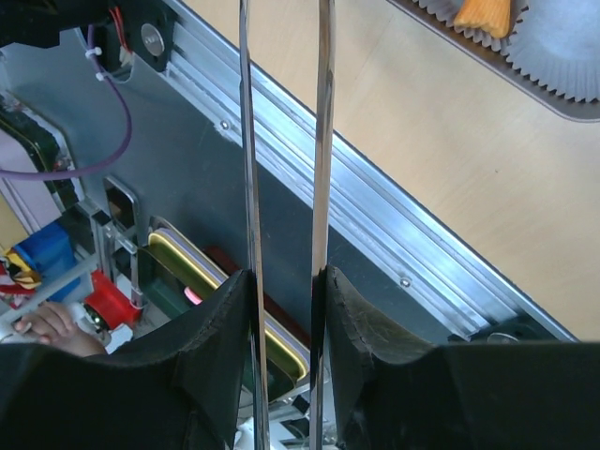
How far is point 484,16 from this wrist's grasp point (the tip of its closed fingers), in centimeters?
16.2

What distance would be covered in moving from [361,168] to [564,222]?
15.2 centimetres

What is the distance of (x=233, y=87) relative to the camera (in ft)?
1.140

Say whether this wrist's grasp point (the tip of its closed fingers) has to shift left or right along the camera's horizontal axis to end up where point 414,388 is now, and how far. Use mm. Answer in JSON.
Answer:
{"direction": "right", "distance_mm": 17}

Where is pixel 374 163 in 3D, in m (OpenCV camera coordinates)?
(0.061, -0.053, 0.308)

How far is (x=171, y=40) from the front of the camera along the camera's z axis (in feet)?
1.176

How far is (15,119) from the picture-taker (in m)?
0.622

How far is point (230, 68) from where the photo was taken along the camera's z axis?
337 mm

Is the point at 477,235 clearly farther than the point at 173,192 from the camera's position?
No

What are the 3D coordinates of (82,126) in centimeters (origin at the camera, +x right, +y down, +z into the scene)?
(-34.5, -16.1, 58.0)

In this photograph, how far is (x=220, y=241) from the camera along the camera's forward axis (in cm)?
53.1

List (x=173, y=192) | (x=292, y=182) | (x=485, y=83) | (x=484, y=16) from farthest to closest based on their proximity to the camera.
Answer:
(x=173, y=192) → (x=292, y=182) → (x=485, y=83) → (x=484, y=16)

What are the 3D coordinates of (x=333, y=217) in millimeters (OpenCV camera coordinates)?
(32, -11, 371)

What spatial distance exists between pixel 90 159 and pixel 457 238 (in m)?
0.607

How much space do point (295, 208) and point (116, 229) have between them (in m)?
0.496

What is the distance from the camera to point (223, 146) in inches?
16.00

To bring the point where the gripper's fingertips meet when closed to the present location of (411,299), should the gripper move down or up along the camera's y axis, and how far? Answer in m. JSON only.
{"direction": "down", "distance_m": 0.054}

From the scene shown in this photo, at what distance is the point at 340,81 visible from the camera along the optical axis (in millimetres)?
282

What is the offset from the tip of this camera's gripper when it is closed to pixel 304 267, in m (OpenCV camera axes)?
(0.009, 0.029, 0.303)

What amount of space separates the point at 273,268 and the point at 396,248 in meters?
0.196

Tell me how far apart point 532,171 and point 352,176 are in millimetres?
138

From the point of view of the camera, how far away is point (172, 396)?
0.181 feet

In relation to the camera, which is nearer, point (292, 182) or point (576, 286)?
point (576, 286)

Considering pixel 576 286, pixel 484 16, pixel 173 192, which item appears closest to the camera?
pixel 484 16

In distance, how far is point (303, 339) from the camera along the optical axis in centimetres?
52.4

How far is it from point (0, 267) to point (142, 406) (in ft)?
6.237

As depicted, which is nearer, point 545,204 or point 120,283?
point 545,204
